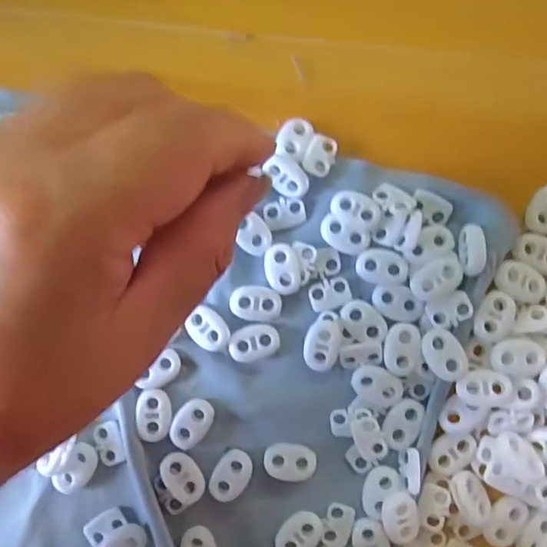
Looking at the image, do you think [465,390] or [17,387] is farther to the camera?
[465,390]

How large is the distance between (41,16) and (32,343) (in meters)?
0.27

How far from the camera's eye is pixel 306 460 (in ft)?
0.72

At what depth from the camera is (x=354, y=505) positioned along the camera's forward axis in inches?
8.63

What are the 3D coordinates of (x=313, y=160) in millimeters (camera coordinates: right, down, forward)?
(18, -49, 223)

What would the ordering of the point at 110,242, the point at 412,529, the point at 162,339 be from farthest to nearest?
the point at 412,529 → the point at 162,339 → the point at 110,242

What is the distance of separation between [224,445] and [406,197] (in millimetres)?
135

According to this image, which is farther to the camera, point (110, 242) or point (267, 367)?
point (267, 367)

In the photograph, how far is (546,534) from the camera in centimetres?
21.0

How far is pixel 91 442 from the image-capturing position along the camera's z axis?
0.731 feet

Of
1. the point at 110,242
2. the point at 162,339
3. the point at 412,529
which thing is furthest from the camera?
the point at 412,529

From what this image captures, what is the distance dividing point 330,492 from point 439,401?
0.06m

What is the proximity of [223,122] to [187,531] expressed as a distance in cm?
17.8

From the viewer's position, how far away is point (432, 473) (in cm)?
21.9

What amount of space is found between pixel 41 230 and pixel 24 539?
0.621 feet

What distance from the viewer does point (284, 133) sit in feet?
0.74

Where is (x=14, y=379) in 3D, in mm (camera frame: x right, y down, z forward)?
(-53, 22, 105)

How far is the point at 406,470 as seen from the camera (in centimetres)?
21.5

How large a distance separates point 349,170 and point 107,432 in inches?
6.23

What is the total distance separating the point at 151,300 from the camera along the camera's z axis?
12.3 cm

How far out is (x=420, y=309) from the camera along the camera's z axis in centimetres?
22.0

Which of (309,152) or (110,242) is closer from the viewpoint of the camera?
(110,242)

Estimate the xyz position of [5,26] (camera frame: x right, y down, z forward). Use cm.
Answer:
(-15.2, -14.0, 28.8)
